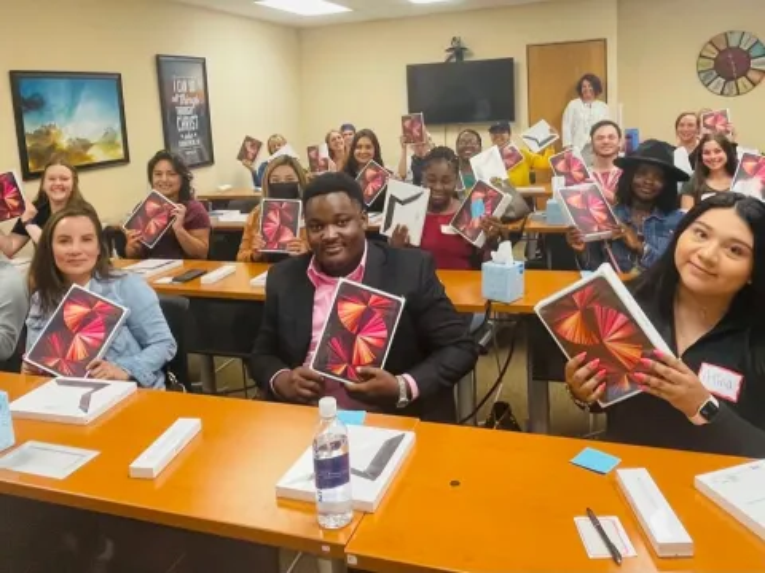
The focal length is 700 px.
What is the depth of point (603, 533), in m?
1.19
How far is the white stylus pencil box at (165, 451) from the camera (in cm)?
155.0
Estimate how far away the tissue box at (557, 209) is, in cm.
472.7
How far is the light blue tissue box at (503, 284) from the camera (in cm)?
274.4
